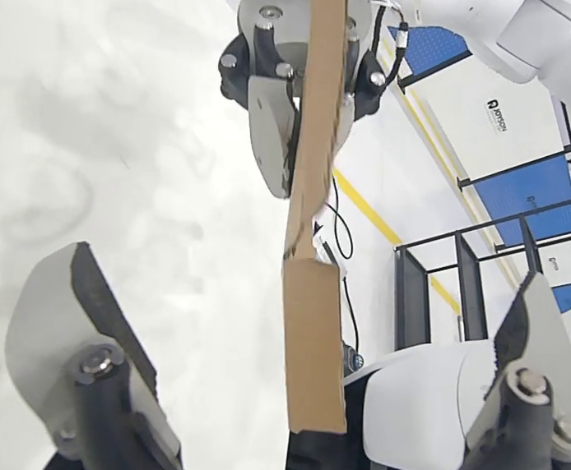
Q: Which of the point at <228, 219> and the point at <37, 166> is the camera farther from?
A: The point at <228, 219>
Q: Estimate depth: the point at <38, 241>. A rough figure will do.
A: 30cm
Q: Where along the depth axis is the point at <559, 148>, counting from the camera? A rough figure will do.
A: 340cm
Q: depth check: the point at <182, 268> beyond the point at <483, 78>?
A: Nope
Q: How far away does the point at <76, 363> sit from the point where this was shot? A rough figure will do.
A: 8cm
Q: Calculate the distance from the point at <483, 78> to the point at <37, 166>. A rough figure will do.
A: 362cm
Q: what is distance between the point at <76, 363> and the point at <559, 148>
A rough figure will do.
A: 427cm
